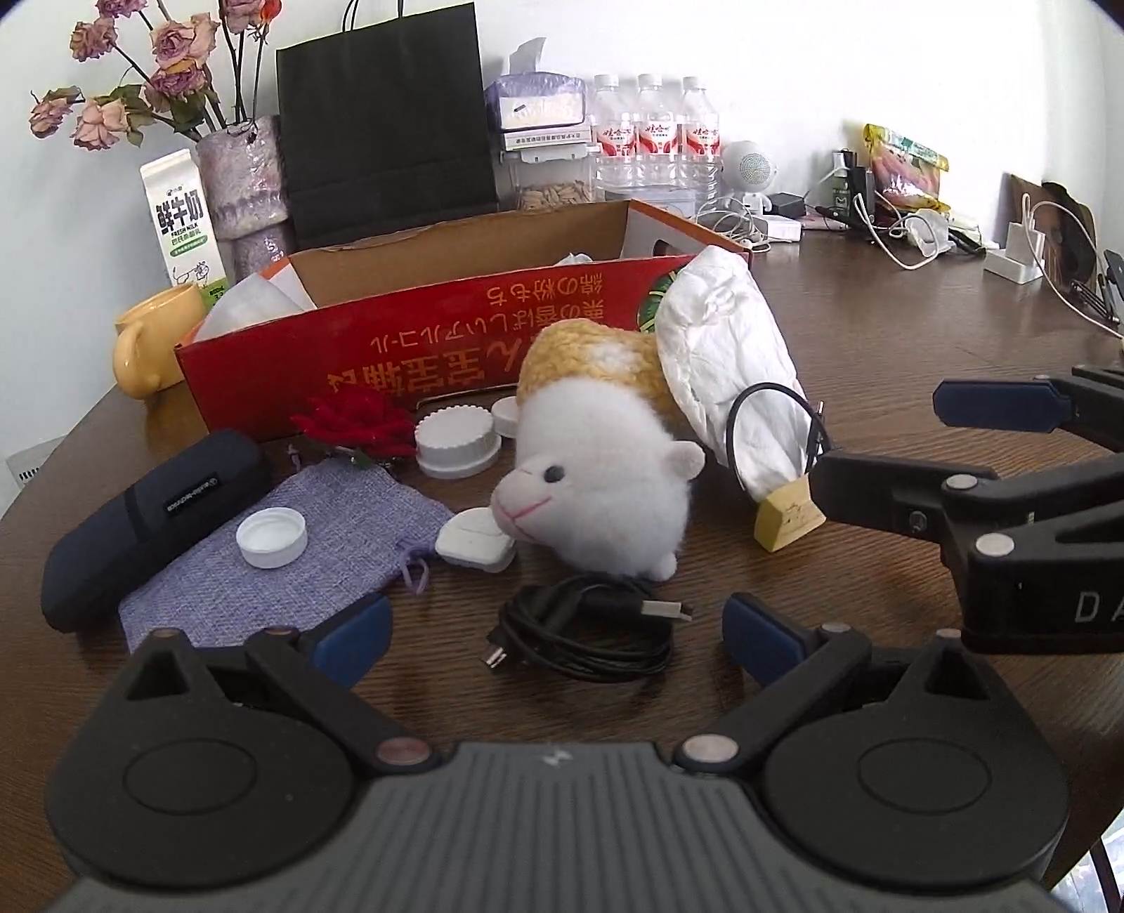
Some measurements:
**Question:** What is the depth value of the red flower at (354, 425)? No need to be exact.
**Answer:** 22 cm

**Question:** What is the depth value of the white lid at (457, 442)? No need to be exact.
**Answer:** 23 cm

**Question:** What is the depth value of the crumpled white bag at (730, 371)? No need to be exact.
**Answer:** 19 cm

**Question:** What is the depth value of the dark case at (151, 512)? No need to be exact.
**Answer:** 18 cm

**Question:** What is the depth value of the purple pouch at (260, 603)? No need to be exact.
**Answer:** 16 cm

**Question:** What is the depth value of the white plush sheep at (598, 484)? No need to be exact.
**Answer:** 15 cm

